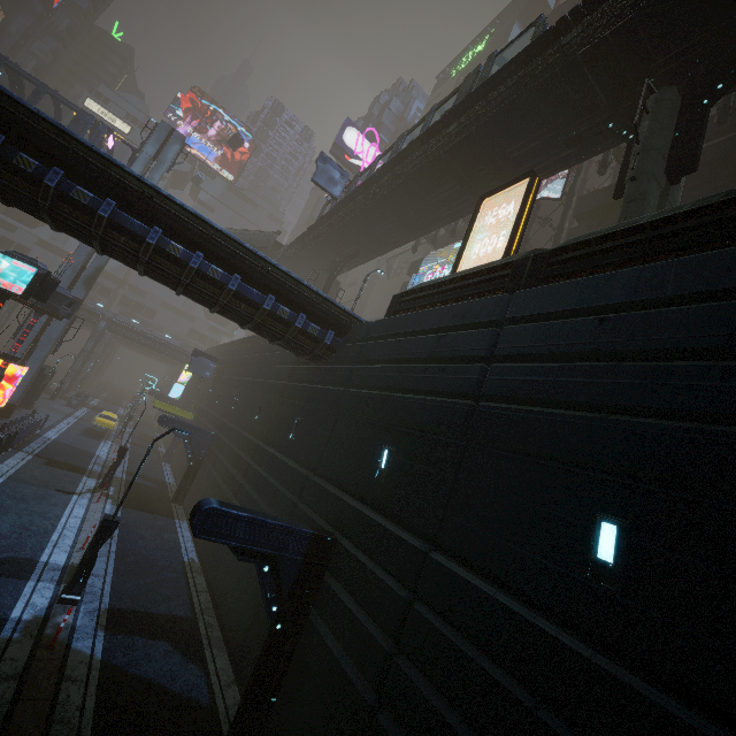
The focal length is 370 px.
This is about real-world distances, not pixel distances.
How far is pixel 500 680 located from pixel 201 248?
1322 centimetres

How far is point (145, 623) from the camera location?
37.2ft

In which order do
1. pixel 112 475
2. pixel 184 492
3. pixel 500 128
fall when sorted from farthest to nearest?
1. pixel 184 492
2. pixel 112 475
3. pixel 500 128

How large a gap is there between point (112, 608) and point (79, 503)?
356 inches

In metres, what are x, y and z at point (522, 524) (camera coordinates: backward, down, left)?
(-6.24, 2.66, -2.62)

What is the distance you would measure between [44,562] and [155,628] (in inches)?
182

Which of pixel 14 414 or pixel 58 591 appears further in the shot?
pixel 14 414

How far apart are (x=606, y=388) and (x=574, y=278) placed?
3.10 metres

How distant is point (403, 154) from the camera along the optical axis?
70.6ft

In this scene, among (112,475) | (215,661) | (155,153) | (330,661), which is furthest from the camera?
(155,153)

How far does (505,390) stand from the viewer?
7.51 meters

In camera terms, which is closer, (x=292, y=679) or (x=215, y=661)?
(x=292, y=679)

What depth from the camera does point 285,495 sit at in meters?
13.1

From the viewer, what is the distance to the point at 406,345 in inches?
441

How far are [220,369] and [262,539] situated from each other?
29.3 meters

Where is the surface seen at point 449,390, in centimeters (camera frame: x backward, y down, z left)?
(-883, 54, -194)

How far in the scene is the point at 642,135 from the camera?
36.8 ft

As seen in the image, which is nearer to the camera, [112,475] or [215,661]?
[215,661]

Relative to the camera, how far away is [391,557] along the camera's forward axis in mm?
7918

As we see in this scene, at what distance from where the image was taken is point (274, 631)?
8.88 m

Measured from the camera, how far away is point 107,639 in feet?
33.1

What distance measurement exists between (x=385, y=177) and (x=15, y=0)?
100321 millimetres

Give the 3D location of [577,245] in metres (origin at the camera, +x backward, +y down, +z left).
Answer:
(-8.41, -2.80, -4.80)
